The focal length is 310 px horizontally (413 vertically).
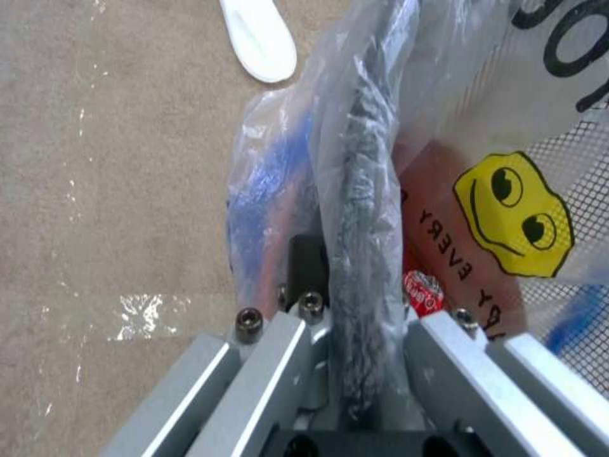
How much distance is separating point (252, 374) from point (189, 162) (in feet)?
1.404

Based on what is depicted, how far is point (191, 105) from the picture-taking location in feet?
1.587

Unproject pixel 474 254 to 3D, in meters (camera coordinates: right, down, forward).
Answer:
(0.123, 0.014, 0.227)

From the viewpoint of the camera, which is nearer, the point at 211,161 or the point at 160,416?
the point at 160,416

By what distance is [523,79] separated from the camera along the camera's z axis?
0.157 m

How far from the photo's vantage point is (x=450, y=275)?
0.800 feet

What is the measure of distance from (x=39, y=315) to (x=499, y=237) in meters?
0.473

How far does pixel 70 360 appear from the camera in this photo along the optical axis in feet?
1.189

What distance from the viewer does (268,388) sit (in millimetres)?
73

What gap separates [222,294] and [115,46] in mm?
324

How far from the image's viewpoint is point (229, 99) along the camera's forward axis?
0.507 metres

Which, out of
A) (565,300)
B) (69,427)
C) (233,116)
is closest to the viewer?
(565,300)

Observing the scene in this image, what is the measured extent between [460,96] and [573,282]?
11.6 cm

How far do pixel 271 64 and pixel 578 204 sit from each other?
0.466 metres

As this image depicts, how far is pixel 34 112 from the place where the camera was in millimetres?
411

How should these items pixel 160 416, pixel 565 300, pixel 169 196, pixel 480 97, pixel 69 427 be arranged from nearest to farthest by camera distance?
pixel 160 416
pixel 480 97
pixel 565 300
pixel 69 427
pixel 169 196

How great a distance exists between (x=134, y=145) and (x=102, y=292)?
0.158m

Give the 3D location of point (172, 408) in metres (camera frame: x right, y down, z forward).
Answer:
(-0.030, 0.031, 0.071)

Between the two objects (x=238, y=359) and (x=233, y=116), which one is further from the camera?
(x=233, y=116)

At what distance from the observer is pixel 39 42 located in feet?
1.421

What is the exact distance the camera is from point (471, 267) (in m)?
0.232

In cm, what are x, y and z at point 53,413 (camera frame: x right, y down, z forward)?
(-28.2, 15.5, 34.7)
